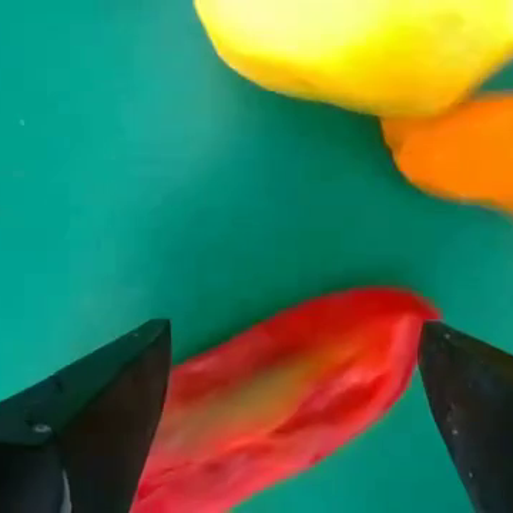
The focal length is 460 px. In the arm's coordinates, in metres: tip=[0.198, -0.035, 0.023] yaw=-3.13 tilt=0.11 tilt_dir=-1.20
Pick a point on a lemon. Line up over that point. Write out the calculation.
Lemon: at (375, 52)
Going straight down, the gripper lands at: (293, 291)
Gap right in the image: about 0.014 m
Gap up in the image: about 0.063 m
Image right, in the arm's axes = (cos(yaw), sin(yaw)) = (cos(-3.13), sin(-3.13)) = (-1.000, -0.012)
Image up, in the arm's axes = (-sin(yaw), cos(yaw)) = (0.012, -1.000)
Move = gap right * image right + gap up * image up = 0.014 * (-1.000, -0.012) + 0.063 * (0.012, -1.000) = (-0.013, -0.063) m
New position = tip + move = (0.198, -0.035) + (-0.013, -0.063) = (0.185, -0.098) m
Length of the move = sqrt((-0.013)^2 + (-0.063)^2) = 0.064 m
Lined up to begin with (within 0.02 m)? 0.064 >= 0.02, so no
